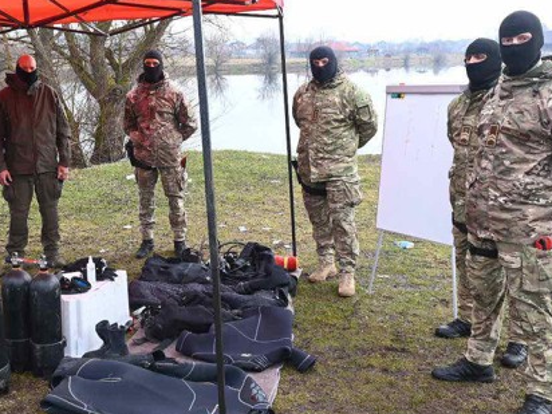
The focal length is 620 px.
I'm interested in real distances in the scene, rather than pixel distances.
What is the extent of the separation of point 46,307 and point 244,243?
2.77 m

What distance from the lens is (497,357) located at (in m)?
3.81

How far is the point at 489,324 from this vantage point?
3.45 m

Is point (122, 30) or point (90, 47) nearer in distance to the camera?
point (122, 30)

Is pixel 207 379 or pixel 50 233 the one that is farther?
pixel 50 233

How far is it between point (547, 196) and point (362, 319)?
1693mm

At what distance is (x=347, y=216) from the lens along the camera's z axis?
187 inches

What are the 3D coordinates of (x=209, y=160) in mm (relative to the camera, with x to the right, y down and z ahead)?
(-277, -194, 2562)

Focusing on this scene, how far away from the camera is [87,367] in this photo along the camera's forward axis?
10.1 feet

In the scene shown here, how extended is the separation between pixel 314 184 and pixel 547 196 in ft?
6.87

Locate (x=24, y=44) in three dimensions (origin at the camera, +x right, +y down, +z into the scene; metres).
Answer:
(-5.11, -3.31, 12.12)

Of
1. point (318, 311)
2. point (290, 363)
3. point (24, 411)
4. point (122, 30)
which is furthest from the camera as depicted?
point (122, 30)

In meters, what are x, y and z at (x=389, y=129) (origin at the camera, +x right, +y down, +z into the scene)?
(0.79, -0.56, 4.60)

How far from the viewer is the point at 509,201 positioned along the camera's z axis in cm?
304

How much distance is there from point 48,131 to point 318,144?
2217 mm

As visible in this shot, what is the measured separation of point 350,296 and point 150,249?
1.99 metres

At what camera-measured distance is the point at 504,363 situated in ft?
12.2

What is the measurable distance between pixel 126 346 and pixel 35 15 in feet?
11.6

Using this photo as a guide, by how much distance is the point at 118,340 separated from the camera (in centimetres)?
348

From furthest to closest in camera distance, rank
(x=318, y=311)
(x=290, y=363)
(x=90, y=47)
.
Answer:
(x=90, y=47) → (x=318, y=311) → (x=290, y=363)

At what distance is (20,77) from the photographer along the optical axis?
4.85 metres

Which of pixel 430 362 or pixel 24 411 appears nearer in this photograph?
pixel 24 411

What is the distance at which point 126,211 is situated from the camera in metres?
7.40
